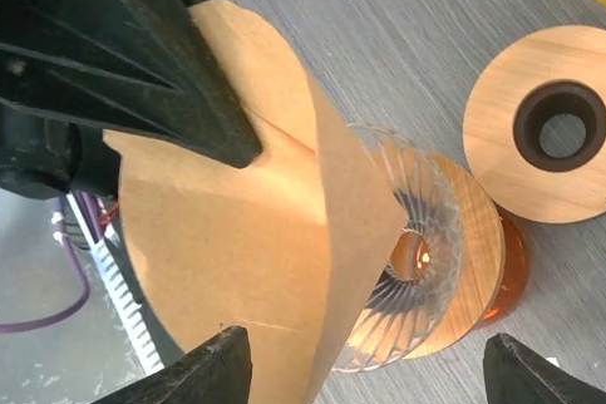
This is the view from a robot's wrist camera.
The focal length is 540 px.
Question: What is the fingertip distance to the round wooden disc at (581, 58), in centimetres? Roughly is fine.
Answer: 26 centimetres.

